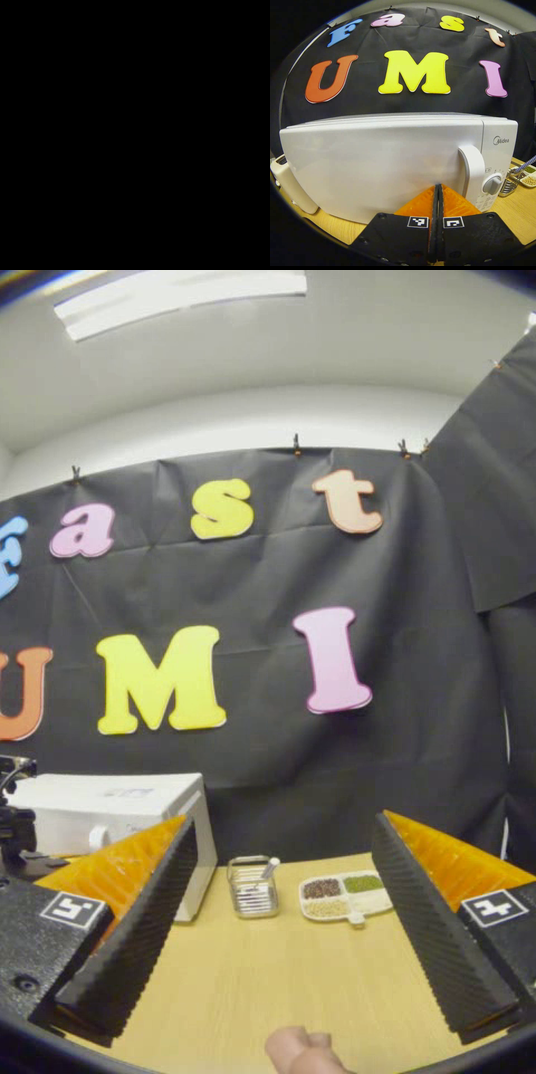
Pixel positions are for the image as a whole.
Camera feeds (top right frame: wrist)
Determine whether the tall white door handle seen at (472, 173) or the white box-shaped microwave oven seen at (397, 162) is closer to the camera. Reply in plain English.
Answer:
Of the tall white door handle seen at (472, 173) and the white box-shaped microwave oven seen at (397, 162), nearest the camera position is the tall white door handle.
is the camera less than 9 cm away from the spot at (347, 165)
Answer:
no
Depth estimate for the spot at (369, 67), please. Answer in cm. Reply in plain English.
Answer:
Seen from the camera, the spot at (369, 67) lies at a depth of 47.4 cm.
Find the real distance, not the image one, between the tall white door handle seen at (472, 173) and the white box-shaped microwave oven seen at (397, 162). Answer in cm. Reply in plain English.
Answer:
From the tall white door handle seen at (472, 173) to the white box-shaped microwave oven seen at (397, 162) it is 7.5 cm.
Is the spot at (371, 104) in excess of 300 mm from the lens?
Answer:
yes
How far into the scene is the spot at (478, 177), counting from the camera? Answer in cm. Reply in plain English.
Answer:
Relative to the camera, the spot at (478, 177) sits at a depth of 9.3 cm.
